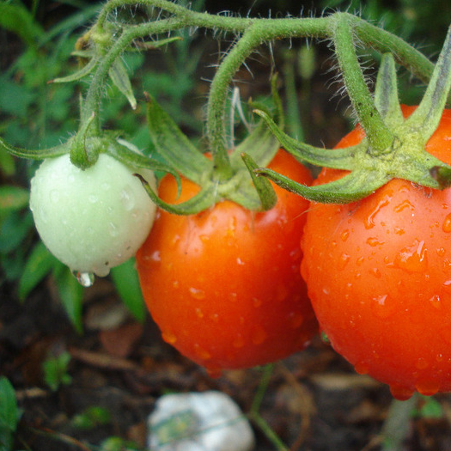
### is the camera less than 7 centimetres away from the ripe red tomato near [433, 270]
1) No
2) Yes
1

